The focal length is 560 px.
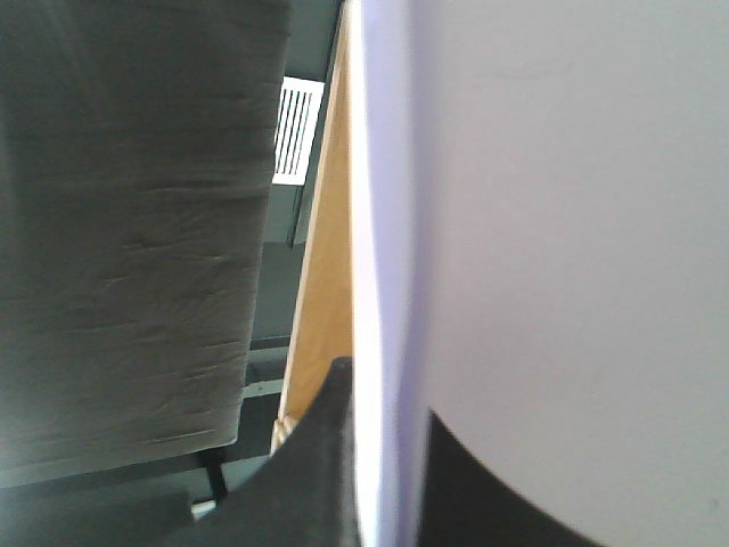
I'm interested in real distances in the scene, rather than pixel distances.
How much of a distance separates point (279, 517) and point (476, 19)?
0.175 metres

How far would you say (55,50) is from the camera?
654mm

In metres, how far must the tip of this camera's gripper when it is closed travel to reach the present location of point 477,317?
0.112

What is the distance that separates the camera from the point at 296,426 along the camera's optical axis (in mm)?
87

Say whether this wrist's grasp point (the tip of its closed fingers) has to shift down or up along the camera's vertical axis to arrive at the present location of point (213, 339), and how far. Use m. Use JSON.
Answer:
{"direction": "down", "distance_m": 0.097}

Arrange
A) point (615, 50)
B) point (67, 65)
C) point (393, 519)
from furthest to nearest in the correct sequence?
point (67, 65)
point (615, 50)
point (393, 519)

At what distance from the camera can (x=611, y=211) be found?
0.204m

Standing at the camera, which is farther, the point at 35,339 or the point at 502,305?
the point at 35,339

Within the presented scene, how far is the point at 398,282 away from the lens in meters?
0.177

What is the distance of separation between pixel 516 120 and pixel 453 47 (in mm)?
36

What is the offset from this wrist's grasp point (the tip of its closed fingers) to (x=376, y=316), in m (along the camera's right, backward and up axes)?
(0.003, -0.027, 0.014)

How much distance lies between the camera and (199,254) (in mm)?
806

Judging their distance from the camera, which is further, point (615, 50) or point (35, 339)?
point (35, 339)

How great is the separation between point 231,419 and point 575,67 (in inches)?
32.34

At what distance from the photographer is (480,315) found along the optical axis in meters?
0.223

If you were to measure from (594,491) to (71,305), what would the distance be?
726 mm

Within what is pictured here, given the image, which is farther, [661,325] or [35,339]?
[35,339]

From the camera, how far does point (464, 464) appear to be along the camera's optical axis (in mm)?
77

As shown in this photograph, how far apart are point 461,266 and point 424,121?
69 mm

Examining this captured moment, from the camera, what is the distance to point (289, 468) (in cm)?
7.6

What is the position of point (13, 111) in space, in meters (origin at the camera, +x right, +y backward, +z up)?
(-0.413, -0.666, 0.169)

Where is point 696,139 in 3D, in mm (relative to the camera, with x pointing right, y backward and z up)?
(112, -192, 39)

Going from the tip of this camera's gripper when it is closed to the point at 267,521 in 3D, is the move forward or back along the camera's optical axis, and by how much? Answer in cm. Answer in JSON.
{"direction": "back", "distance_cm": 5.8}

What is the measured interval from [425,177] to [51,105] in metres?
0.648

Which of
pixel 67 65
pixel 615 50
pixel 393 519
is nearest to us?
pixel 393 519

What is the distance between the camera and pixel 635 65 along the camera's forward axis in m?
0.193

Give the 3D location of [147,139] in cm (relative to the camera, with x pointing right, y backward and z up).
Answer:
(-27.8, -72.4, 14.8)
